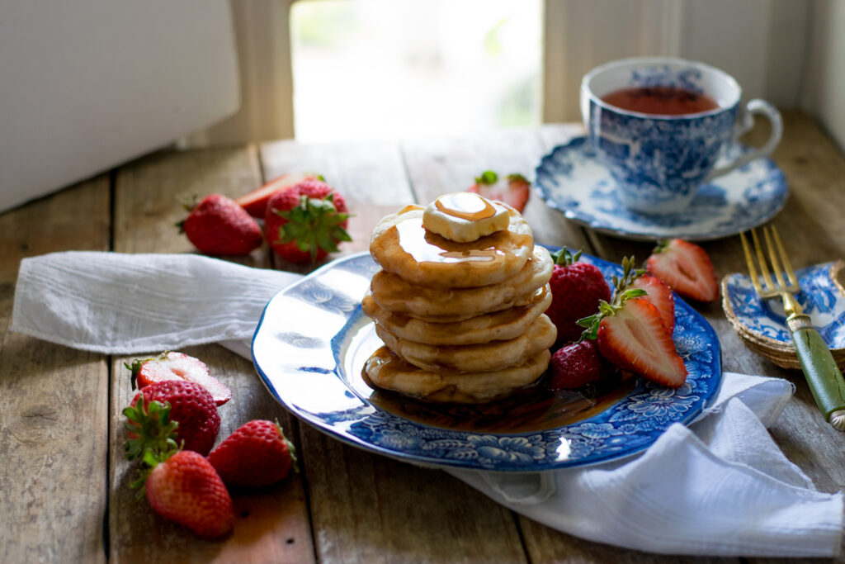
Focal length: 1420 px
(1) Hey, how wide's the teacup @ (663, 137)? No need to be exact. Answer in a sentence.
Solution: To fit around the teacup @ (663, 137), the fingers should spread 0.09 m.
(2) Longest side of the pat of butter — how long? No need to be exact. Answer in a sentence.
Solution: The true length of the pat of butter, not its pixel size, is 0.04 m.
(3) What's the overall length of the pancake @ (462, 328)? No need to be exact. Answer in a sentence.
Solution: Tip to tip, the pancake @ (462, 328) measures about 0.08 m.
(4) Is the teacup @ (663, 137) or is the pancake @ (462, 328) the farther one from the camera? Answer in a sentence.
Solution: Between the teacup @ (663, 137) and the pancake @ (462, 328), the object deeper in the scene is the teacup.
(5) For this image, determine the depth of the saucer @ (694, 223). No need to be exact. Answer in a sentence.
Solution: The saucer @ (694, 223) appears at a camera distance of 0.84 m.
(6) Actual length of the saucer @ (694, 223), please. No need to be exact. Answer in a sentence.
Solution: Taking its longest dimension, the saucer @ (694, 223) measures about 0.15 m.
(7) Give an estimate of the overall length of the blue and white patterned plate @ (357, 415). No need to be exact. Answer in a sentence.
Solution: The maximum extent of the blue and white patterned plate @ (357, 415) is roughly 0.20 m.
